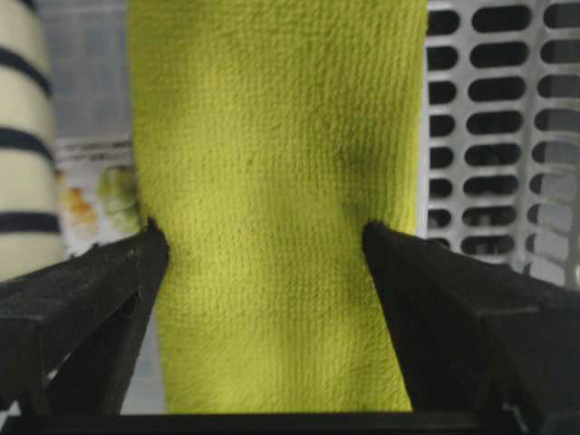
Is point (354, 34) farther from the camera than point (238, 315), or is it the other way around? point (238, 315)
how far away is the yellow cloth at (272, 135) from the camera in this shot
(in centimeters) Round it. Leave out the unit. 14
